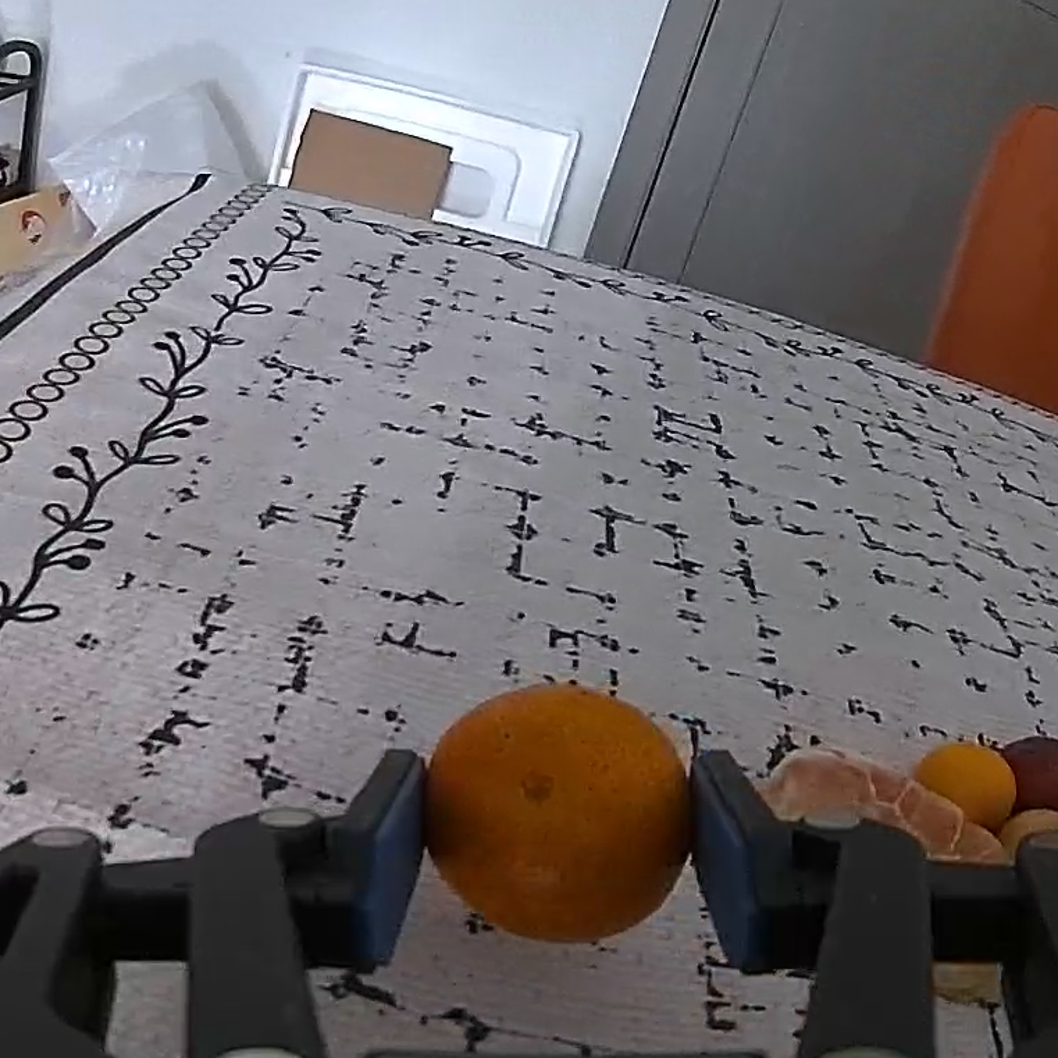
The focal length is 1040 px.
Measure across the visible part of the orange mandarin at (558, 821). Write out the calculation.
Real size ≈ 3.5 cm
Endpoints: (558, 683), (558, 943)
Apparent size = 943 - 683 = 260 px
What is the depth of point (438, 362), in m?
0.342
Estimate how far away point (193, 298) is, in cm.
33.0
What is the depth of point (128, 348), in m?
0.293
